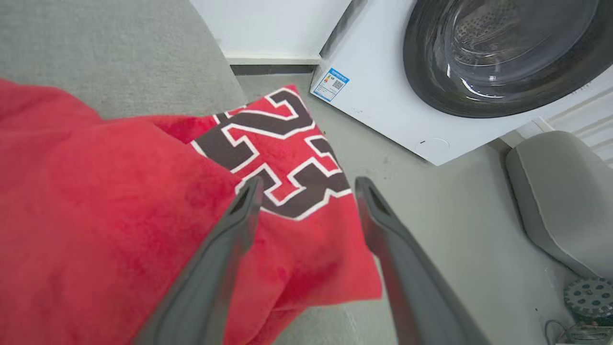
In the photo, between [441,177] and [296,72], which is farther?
[441,177]

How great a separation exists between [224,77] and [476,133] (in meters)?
0.81

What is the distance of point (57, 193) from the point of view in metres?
0.08

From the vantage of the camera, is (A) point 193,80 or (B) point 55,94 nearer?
(B) point 55,94

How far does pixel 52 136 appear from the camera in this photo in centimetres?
9.1

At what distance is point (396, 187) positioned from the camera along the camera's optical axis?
82.1cm

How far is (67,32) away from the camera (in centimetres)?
14.7

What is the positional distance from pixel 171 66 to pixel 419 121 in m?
0.76

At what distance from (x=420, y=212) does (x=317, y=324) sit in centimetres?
76.1

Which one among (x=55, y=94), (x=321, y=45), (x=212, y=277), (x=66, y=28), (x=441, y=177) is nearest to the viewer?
(x=212, y=277)

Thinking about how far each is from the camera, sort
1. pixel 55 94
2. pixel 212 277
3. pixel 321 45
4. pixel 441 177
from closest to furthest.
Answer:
1. pixel 212 277
2. pixel 55 94
3. pixel 321 45
4. pixel 441 177

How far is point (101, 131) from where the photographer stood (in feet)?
0.32

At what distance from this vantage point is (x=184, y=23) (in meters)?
0.22

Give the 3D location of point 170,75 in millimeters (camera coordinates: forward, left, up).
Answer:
(175, 102, 72)

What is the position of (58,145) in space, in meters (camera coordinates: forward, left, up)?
(0.089, 0.099, 0.009)

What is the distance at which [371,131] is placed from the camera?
875 millimetres

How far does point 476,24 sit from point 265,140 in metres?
0.60

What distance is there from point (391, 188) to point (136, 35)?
2.568ft

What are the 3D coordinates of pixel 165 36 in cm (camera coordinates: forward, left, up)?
(19.3, 11.8, 11.2)

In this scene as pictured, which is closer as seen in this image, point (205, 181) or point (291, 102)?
point (205, 181)

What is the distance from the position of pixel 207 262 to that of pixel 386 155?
0.86m

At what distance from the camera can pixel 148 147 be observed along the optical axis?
0.10 m

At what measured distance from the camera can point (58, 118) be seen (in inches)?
4.02
